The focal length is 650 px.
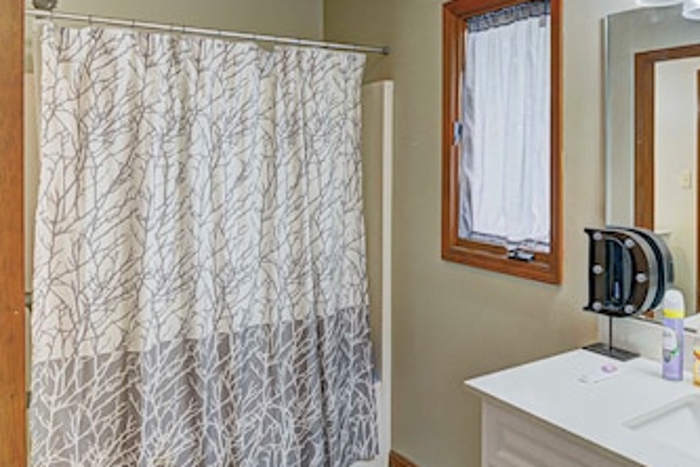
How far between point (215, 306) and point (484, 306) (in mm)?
1076

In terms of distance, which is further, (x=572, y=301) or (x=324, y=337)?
(x=324, y=337)

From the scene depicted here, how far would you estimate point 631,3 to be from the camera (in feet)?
5.82

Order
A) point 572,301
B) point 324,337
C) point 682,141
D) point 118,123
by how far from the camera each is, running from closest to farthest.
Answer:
1. point 682,141
2. point 572,301
3. point 118,123
4. point 324,337

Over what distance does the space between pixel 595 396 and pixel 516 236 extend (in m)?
0.96

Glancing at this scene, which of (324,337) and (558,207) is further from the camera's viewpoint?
(324,337)

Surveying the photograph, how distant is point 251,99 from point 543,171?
4.12 feet

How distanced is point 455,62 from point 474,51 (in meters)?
0.09

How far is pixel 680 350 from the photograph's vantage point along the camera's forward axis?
164 centimetres

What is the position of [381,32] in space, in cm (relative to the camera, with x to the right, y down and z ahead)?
(16, -97, 307)

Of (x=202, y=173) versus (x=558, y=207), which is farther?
(x=202, y=173)

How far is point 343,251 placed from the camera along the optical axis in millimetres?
3073

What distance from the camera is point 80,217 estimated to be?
250cm

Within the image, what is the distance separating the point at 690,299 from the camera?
170cm

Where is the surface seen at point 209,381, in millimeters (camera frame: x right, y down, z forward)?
(-529, 572, 2773)

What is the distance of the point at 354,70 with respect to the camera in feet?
9.90

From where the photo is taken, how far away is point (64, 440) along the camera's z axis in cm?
258

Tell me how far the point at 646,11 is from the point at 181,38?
1743 millimetres

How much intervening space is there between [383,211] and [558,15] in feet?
4.36

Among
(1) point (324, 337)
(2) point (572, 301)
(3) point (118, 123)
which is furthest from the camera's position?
(1) point (324, 337)

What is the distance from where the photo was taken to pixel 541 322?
224cm

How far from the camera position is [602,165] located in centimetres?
194

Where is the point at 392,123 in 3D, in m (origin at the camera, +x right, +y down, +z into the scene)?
(0.21, -0.52, 3.04)
